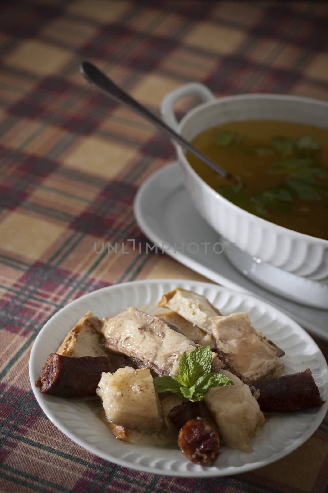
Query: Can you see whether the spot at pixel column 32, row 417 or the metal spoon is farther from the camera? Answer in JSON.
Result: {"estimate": "metal spoon"}
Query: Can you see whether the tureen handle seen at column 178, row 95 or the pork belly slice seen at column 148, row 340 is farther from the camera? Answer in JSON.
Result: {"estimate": "tureen handle"}
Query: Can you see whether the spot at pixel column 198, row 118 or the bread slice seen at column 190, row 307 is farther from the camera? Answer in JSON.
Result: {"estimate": "spot at pixel column 198, row 118"}
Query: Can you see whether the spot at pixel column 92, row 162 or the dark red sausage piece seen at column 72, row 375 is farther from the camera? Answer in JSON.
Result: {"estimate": "spot at pixel column 92, row 162"}
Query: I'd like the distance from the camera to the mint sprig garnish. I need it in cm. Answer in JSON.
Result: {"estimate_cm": 58.5}
